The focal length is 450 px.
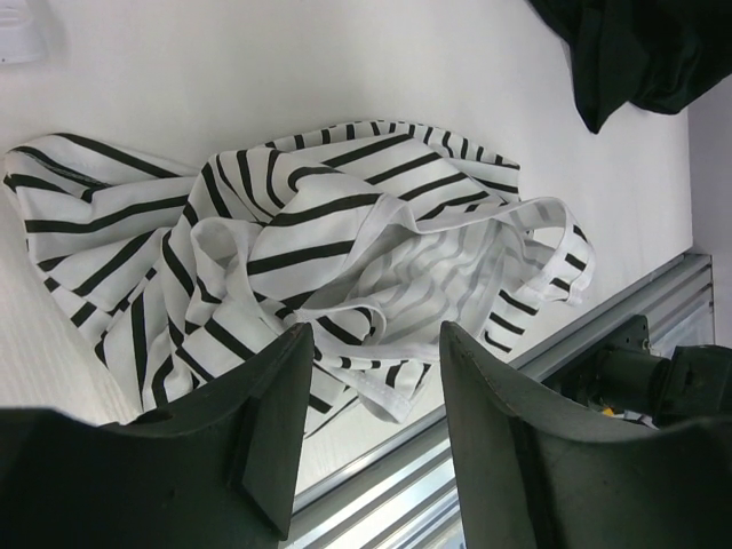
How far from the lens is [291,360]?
111 millimetres

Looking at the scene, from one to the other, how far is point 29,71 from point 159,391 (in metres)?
0.158

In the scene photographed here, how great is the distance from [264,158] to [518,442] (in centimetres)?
18.8

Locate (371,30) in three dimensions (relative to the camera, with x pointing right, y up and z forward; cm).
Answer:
(-0.1, 16.6, 30.0)

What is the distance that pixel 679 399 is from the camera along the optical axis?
38.9 centimetres

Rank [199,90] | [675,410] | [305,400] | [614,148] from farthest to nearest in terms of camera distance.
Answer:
[614,148]
[675,410]
[199,90]
[305,400]

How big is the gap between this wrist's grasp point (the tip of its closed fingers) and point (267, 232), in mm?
72

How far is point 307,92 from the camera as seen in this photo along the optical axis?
27.9 cm

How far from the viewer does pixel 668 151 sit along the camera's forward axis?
55.5 centimetres

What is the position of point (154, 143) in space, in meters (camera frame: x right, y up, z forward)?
(-0.114, 0.069, 0.234)

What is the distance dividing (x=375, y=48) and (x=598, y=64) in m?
0.246

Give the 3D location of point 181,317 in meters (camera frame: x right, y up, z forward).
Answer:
(-0.089, -0.020, 0.208)

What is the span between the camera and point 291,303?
7.71 inches

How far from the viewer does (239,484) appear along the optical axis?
7.2cm

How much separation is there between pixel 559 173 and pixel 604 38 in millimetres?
126

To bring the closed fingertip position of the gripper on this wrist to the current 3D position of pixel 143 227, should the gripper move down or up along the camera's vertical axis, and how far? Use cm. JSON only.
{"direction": "up", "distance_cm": 4.3}

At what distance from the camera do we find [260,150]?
222 mm

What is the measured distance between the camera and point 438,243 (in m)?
0.296

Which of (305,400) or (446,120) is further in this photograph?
(446,120)

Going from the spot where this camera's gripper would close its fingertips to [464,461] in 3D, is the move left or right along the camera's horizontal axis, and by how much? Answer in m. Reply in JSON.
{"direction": "right", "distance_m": 0.021}

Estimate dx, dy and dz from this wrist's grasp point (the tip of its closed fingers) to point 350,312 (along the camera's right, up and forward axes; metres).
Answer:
(-0.012, 0.000, 0.084)

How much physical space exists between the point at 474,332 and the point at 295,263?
156 millimetres

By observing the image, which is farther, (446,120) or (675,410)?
(675,410)

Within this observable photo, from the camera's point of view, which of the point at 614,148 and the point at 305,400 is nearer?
the point at 305,400

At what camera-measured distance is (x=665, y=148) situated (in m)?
0.550

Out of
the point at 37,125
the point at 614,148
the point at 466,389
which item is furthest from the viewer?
the point at 614,148

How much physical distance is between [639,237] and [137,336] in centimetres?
54.7
